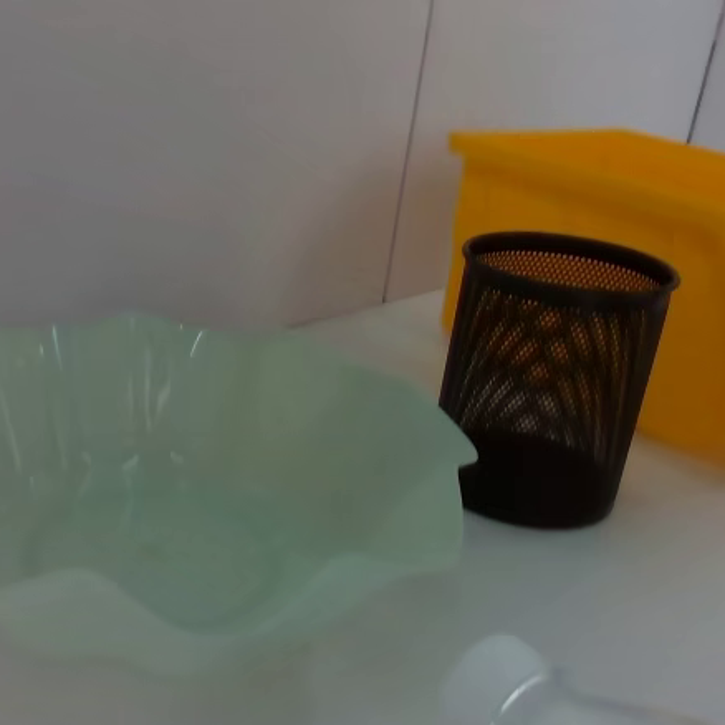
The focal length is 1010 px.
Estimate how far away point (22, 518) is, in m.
0.38
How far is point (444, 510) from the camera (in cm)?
33.3
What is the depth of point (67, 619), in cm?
25.8
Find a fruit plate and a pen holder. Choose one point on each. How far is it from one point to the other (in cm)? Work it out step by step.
Fruit plate: pixel (156, 495), depth ≈ 41.0 cm
Pen holder: pixel (553, 388), depth ≈ 38.8 cm
Difference in the image plane ≈ 15.9 cm
Depth difference = 41.0 − 38.8 = 2.2 cm
Distance = √(difference in the image plane² + depth difference²) = √(15.9² + 2.2²) = 16.1 cm
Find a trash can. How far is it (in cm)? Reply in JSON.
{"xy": [621, 209], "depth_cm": 48.0}
